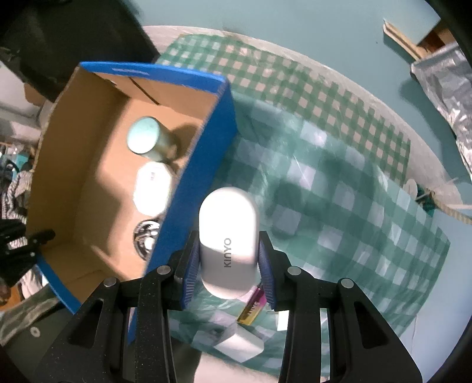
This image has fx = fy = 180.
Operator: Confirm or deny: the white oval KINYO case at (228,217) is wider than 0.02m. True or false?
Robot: true
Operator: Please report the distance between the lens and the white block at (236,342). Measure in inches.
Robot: From where the picture was taken, the white block at (236,342) is about 7.3in away.
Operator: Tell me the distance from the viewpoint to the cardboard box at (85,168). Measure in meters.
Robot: From the lens, the cardboard box at (85,168) is about 0.243m away.
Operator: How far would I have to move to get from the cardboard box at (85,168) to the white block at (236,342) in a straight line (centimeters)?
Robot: The vector from the cardboard box at (85,168) to the white block at (236,342) has a length of 36.4cm.
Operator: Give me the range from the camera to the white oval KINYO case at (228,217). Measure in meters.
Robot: The camera sees the white oval KINYO case at (228,217) at a depth of 0.105m.
